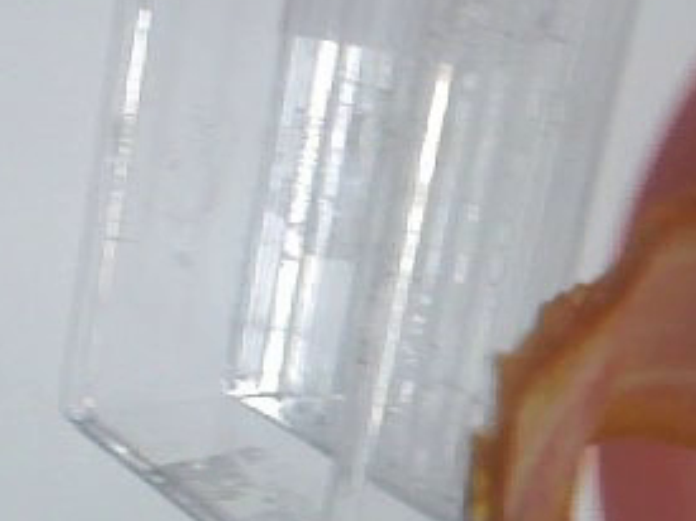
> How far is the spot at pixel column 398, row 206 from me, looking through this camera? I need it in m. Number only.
0.322
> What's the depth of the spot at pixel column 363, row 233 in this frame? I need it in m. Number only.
0.355
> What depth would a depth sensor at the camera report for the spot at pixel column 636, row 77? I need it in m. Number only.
0.281
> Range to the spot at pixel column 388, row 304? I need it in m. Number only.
0.299
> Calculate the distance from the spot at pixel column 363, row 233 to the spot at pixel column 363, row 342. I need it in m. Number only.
0.075
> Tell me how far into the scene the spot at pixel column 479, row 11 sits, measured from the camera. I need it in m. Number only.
0.320
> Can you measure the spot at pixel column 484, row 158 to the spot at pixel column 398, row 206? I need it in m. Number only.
0.025
